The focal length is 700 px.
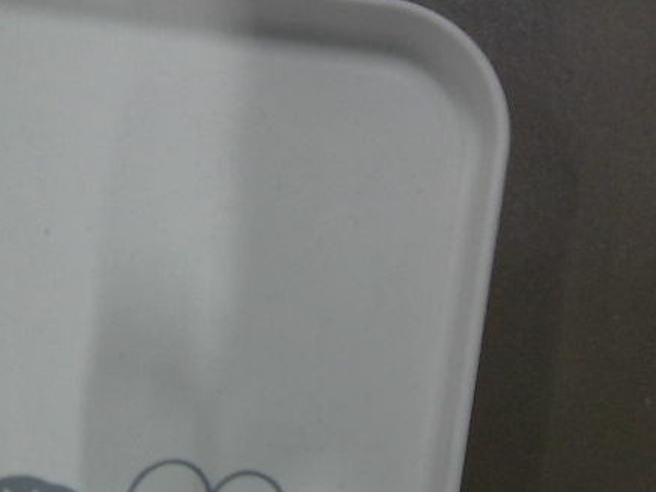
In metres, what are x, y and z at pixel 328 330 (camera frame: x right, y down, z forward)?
(0.000, 0.021, 0.177)

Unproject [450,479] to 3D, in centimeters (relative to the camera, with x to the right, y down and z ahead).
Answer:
(3.0, 5.8, 17.2)

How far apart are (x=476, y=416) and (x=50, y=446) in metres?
0.108

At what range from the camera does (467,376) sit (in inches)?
6.85

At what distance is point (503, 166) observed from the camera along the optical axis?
177 millimetres

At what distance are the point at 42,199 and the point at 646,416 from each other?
0.537ft

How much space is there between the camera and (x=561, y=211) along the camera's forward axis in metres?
0.176

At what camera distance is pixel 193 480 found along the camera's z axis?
0.580ft

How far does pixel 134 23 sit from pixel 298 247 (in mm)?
76

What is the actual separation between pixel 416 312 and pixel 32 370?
0.100 m

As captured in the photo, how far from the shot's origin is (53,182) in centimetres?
18.5

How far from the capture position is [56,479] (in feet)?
0.583

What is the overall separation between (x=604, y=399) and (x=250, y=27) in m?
0.132

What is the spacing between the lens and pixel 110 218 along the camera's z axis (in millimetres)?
184

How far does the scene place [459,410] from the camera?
0.569 ft

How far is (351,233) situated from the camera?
0.586 feet

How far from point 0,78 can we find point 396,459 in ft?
0.476

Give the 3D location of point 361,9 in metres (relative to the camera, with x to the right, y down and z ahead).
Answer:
(0.009, -0.063, 0.183)
